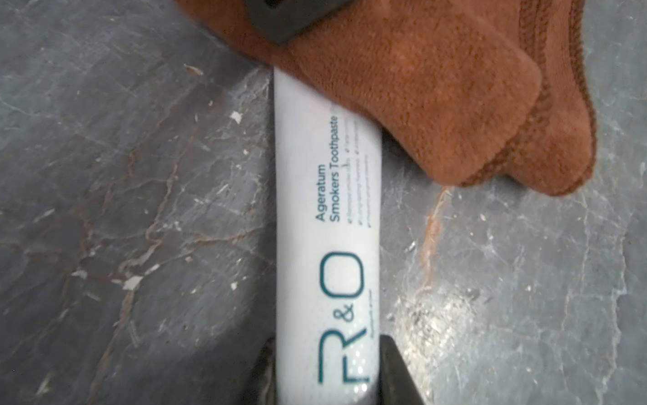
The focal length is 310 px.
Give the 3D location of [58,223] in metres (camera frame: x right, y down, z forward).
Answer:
(-0.085, 0.006, 0.099)

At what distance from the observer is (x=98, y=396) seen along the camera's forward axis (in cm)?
9.0

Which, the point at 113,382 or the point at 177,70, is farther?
the point at 177,70

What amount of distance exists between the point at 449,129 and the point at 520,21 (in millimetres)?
73

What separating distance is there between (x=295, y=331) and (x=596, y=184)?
0.494 feet

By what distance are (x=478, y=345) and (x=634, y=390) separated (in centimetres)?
6.6

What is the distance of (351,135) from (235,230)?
5.0cm

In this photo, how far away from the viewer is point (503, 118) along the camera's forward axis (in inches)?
3.40

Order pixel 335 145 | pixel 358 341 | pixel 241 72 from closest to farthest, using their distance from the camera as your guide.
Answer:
1. pixel 358 341
2. pixel 335 145
3. pixel 241 72

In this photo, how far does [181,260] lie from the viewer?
0.10 meters

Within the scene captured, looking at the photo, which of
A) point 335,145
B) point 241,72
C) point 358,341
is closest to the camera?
point 358,341

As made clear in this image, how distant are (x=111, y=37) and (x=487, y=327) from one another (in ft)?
0.58

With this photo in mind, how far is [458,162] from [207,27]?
0.11 m

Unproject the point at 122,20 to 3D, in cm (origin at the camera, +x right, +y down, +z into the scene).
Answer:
(-7.9, -6.8, 11.9)

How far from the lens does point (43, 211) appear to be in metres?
0.10

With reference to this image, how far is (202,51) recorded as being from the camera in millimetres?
121

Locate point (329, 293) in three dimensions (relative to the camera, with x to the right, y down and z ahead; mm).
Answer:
(2, 22, 81)

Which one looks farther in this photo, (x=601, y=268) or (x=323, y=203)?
(x=601, y=268)

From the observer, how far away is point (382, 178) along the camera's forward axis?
121 mm

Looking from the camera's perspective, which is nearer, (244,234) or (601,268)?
(244,234)

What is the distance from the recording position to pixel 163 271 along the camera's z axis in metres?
0.10

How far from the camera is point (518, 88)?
83mm

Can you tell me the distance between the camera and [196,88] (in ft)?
0.38
